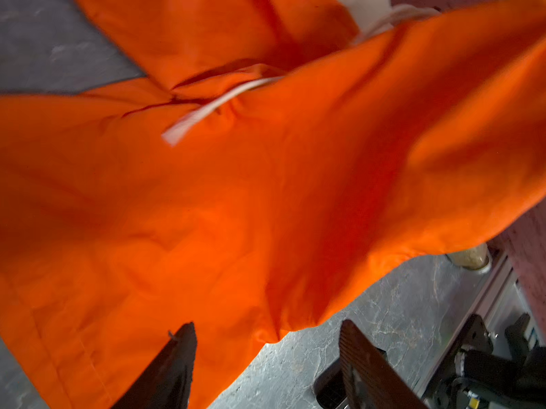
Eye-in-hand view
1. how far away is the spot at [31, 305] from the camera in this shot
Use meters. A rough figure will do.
The camera is 0.17 meters from the spot at [31, 305].
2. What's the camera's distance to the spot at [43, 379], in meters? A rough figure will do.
Looks like 0.17 meters.
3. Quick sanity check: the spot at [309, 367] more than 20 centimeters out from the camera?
Yep
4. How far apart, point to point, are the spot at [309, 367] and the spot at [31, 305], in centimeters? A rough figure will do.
About 27 centimeters, straight-line.
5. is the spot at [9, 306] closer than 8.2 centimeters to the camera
Nope
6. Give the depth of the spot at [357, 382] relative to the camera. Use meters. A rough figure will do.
Somewhere near 0.08 meters.
